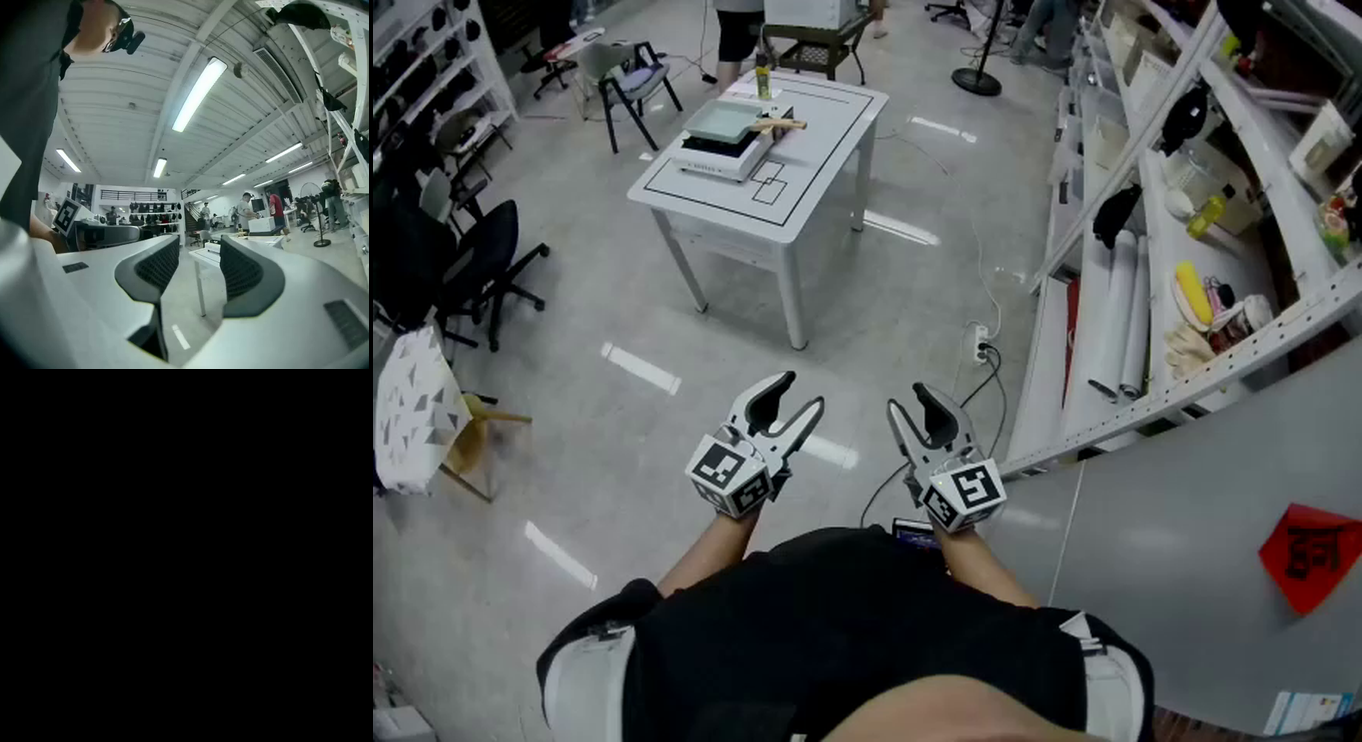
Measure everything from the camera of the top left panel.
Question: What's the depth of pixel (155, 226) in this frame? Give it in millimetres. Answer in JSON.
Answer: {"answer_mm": 3641}

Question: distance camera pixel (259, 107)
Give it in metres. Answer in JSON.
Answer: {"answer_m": 1.532}

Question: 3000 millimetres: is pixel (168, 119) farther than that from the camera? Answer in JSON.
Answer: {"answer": false}

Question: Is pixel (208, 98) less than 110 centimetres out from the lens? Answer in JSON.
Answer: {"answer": false}

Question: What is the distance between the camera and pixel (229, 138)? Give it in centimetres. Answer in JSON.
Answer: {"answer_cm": 246.5}

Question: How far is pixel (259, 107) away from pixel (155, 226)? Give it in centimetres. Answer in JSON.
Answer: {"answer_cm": 437.4}

